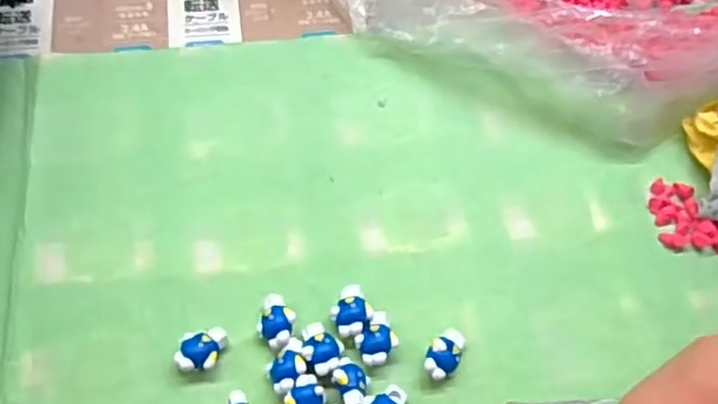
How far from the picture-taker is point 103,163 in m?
0.316

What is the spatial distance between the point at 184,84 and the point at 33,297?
120mm

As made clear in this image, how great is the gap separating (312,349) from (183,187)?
0.098 metres

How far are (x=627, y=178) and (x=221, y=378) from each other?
0.210m

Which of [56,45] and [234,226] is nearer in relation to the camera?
[234,226]

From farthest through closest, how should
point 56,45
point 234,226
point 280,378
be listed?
point 56,45 > point 234,226 > point 280,378

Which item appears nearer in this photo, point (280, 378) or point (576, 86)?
point (280, 378)

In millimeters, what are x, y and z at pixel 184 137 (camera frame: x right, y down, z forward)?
(-82, -30, 325)

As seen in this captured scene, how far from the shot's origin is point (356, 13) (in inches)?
14.33

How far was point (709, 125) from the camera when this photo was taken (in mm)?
328

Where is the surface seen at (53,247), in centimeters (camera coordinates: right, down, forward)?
(-13.1, 2.0, 29.7)

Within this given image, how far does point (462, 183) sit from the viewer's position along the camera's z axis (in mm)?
323

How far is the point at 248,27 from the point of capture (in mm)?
358

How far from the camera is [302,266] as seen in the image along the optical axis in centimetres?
30.2

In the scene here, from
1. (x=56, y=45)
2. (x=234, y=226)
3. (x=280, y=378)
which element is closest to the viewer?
(x=280, y=378)

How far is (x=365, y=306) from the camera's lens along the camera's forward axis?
0.285 m

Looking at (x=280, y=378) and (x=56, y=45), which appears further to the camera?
(x=56, y=45)

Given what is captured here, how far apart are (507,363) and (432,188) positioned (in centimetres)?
8.5

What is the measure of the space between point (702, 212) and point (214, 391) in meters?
0.231

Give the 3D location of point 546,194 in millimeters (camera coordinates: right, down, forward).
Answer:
(88, -4, 325)

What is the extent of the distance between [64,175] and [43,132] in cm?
2.6

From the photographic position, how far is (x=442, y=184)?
0.322 meters

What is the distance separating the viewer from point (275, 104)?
13.20 inches
